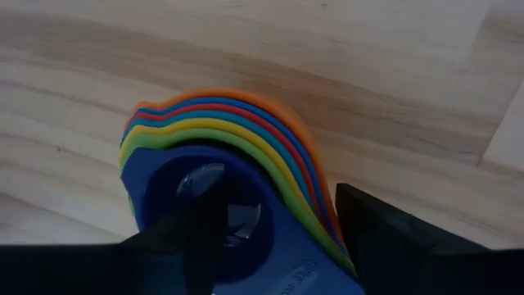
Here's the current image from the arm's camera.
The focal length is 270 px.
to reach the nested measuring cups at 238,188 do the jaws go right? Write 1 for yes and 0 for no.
0
